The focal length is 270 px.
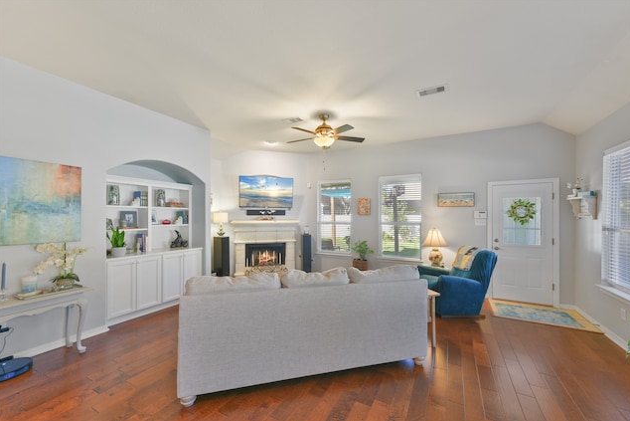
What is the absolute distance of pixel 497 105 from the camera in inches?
142

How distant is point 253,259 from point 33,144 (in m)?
4.01

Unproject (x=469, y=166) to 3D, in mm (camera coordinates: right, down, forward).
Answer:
(2751, -776, 4831)

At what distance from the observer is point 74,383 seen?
230cm

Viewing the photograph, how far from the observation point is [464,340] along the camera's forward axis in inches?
121

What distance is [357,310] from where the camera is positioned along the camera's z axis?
2.35 m

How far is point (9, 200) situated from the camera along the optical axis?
256 centimetres

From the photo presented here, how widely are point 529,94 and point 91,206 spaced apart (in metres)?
5.38

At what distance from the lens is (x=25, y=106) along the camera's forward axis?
2.69 metres

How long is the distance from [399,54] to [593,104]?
2.65 metres

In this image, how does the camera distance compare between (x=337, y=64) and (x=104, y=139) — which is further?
(x=104, y=139)

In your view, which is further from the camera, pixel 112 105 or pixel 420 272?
pixel 420 272

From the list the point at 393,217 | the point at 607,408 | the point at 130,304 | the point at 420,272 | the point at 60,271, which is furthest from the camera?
the point at 393,217

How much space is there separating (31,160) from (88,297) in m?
1.58

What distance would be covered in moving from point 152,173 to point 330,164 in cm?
354

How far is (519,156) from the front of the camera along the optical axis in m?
4.46

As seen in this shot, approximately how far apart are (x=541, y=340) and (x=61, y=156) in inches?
224

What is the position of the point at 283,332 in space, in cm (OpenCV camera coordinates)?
(-25, 99, 219)

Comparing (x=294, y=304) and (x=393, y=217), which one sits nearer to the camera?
(x=294, y=304)

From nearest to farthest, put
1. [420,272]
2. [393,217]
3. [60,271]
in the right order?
[60,271] → [420,272] → [393,217]

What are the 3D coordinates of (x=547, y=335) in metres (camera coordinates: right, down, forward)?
(2.74, 1.48, 3.20)

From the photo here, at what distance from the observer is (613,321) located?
10.3ft

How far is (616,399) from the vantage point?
210cm
